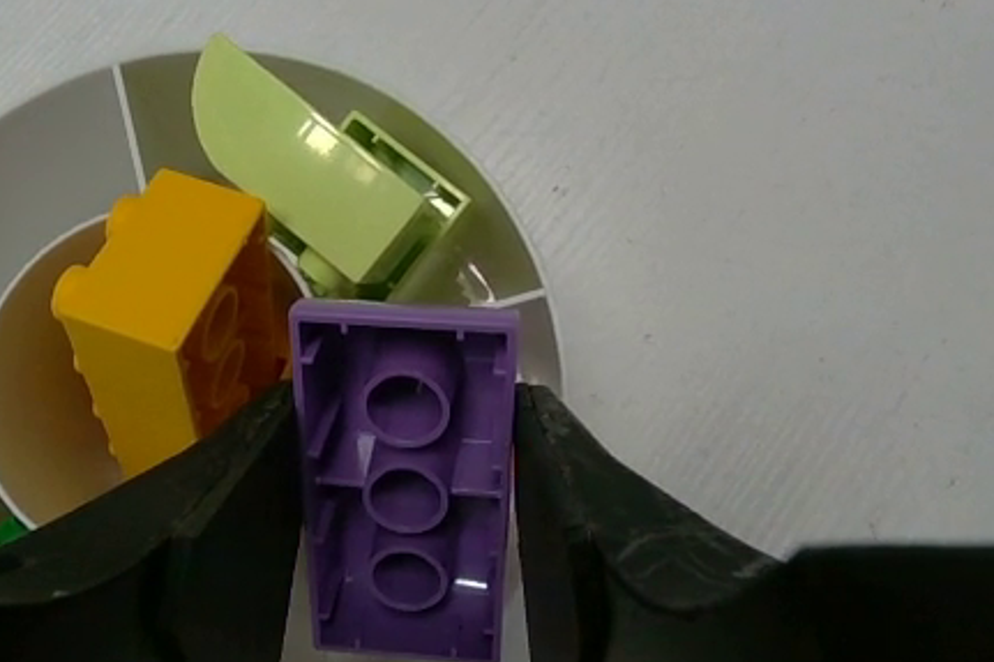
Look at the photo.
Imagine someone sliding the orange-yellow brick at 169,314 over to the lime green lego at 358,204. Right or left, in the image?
right
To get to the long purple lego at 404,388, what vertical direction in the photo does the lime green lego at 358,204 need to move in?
down
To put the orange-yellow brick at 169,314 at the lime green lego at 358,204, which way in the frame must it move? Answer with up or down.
up
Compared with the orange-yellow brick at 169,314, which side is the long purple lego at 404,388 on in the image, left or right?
right
